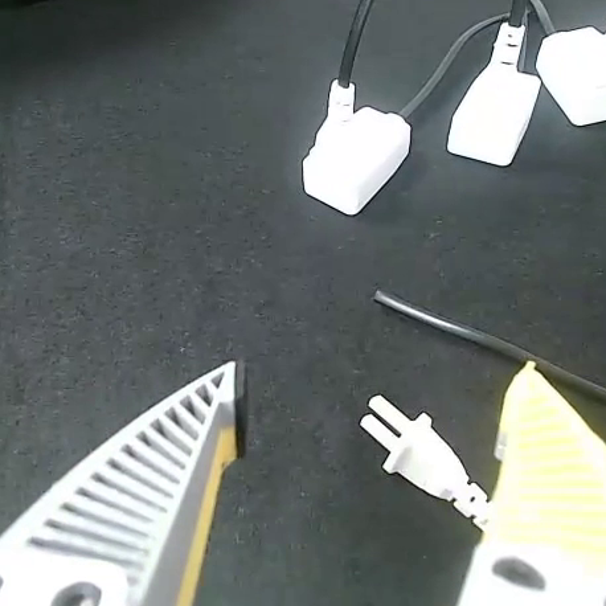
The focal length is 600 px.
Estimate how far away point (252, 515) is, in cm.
19.9
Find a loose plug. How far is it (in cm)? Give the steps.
Location: (418, 453)
Edge pixels: (362, 417), (481, 487)
Apparent span = √((481 − 362)² + (487 − 417)²) = 138 px
True span ≈ 4.3 cm
Depth = focal length × true span / apparent span = 600 × 4.3 / 138 = 18.7 cm
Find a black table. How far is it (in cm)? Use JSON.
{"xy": [62, 171], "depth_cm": 30.0}
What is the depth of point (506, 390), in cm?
21.5
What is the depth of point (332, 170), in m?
0.258
